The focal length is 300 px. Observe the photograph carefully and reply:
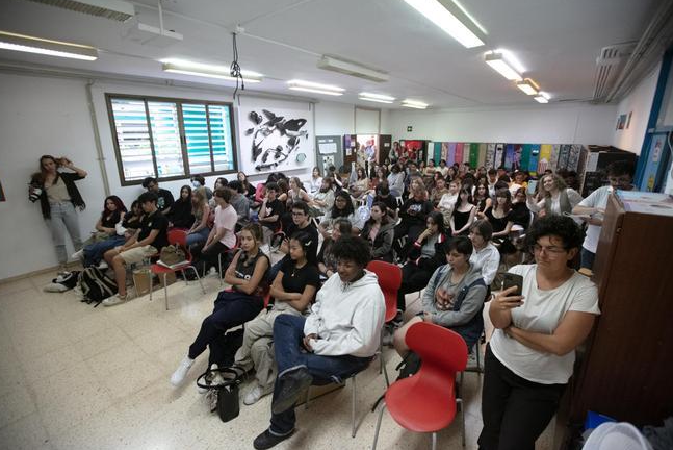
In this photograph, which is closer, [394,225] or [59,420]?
[59,420]

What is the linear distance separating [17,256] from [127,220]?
5.95 feet

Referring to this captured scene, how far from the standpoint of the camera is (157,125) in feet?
19.8

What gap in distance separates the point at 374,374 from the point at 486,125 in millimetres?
11034

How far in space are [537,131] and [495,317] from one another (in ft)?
36.6

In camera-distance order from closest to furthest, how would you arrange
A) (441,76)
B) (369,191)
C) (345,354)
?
(345,354) < (441,76) < (369,191)

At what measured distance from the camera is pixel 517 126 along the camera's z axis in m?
10.5

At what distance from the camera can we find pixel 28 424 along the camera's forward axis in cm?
224

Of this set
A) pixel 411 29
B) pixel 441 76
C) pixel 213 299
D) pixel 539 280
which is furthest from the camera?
pixel 441 76

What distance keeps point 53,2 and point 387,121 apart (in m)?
12.1

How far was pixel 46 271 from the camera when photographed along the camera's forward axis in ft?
16.3

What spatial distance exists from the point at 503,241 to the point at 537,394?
2.88 m

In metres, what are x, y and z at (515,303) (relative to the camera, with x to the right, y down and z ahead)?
(0.82, 0.36, 1.40)

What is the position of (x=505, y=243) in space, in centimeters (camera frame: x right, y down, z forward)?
(220, 24, 396)

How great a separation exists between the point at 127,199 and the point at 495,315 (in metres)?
6.49

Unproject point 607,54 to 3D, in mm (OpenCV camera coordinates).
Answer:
(3399, -2129, 3801)

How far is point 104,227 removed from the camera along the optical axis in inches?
190

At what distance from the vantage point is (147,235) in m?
4.26

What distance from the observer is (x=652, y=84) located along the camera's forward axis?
4.24 m

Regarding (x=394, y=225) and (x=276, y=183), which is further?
(x=276, y=183)

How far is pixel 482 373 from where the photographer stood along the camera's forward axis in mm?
2624

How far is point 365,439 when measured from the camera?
2.09 m

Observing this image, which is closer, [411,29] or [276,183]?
[411,29]
